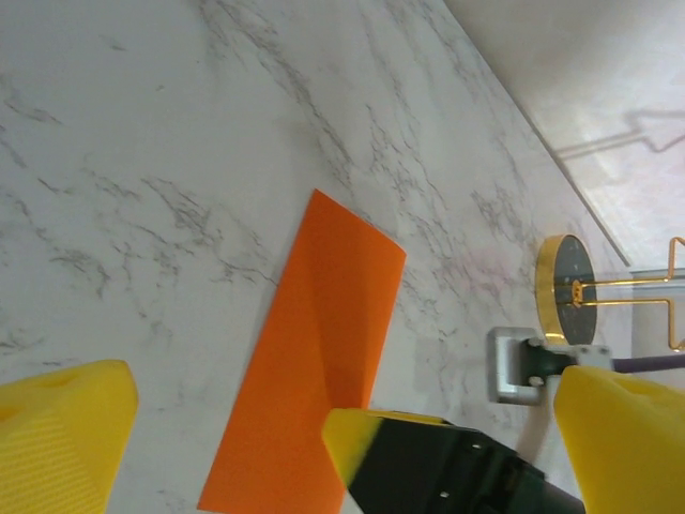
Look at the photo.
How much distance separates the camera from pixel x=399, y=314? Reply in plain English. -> 328 mm.
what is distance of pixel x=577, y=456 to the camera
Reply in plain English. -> Its depth is about 86 mm.
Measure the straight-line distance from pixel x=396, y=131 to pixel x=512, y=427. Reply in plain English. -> They're about 319 mm apart.
